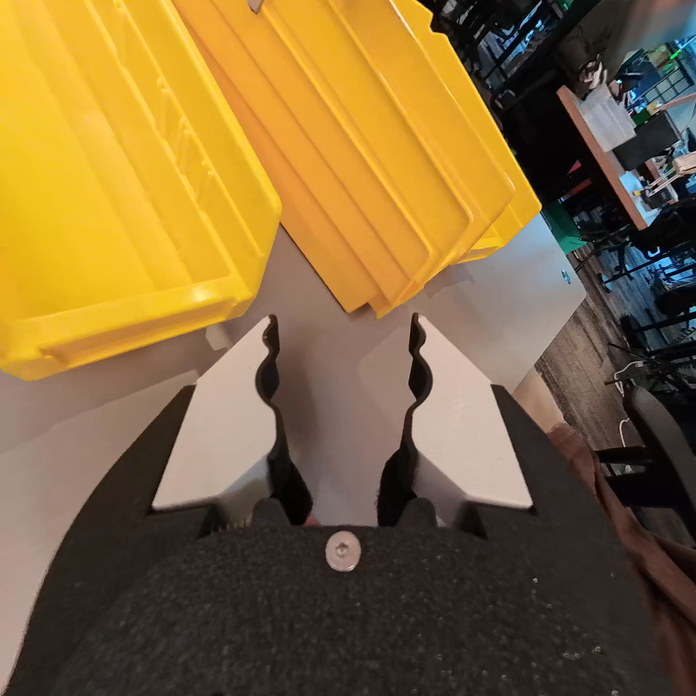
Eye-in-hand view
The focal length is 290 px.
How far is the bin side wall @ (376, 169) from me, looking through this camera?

roughly 176 millimetres

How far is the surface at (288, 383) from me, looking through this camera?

roughly 207 millimetres

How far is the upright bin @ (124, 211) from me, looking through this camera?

roughly 186 millimetres

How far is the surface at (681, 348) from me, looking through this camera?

roughly 2981 millimetres

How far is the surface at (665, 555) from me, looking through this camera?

roughly 338 millimetres

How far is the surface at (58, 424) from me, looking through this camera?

roughly 139 millimetres

